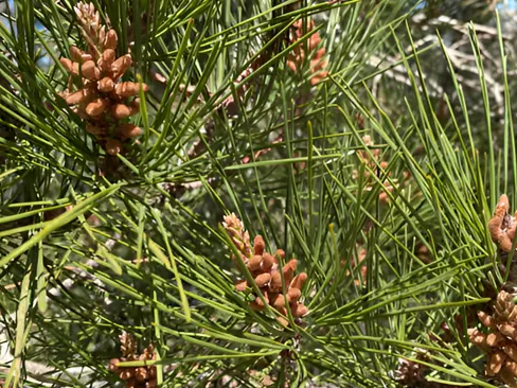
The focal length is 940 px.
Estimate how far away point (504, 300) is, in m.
0.38
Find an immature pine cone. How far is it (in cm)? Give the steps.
Pixel: (268, 274)
Edge pixels: (227, 216), (300, 317)
Size in the image = sqrt((300 - 227)^2 + (317 - 216)^2) = 125 px
Real size ≈ 5.0 cm
Distance from the camera = focal length * real size / size in the image = 940 * 5.0 / 125 = 37.6 cm
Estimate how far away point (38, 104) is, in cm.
35.5
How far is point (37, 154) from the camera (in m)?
0.37
